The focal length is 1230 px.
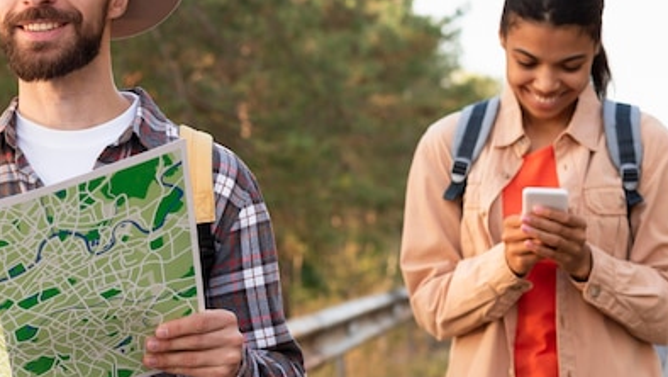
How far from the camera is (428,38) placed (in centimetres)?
2042

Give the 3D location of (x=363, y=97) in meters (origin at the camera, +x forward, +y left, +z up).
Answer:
(17.02, -0.41, 1.26)

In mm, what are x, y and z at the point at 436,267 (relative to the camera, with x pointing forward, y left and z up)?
(3561, -294, -227)

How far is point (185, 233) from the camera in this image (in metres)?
2.02

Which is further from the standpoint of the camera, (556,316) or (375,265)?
(375,265)

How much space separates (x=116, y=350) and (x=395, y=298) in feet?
35.2

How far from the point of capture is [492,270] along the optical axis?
3256mm

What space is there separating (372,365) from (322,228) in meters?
2.39

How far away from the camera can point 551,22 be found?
10.9 ft

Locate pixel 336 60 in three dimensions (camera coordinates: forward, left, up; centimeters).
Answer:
(1411, -3, 147)

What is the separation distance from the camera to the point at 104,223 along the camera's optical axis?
6.40ft

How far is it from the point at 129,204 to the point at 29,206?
163 mm

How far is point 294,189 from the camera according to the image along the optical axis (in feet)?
44.9

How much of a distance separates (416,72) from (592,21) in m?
17.0

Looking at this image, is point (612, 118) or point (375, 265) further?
point (375, 265)

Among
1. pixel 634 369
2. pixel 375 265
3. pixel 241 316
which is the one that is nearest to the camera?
pixel 241 316

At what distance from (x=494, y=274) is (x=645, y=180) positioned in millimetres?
499

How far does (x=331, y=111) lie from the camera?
1404 cm

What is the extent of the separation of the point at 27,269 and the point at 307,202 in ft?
40.5

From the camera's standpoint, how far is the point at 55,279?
1955 millimetres

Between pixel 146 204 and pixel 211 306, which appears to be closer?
pixel 146 204

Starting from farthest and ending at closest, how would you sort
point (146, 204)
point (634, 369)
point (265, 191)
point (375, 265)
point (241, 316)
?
1. point (375, 265)
2. point (265, 191)
3. point (634, 369)
4. point (241, 316)
5. point (146, 204)

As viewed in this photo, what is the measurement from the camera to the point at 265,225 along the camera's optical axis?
2.41 metres
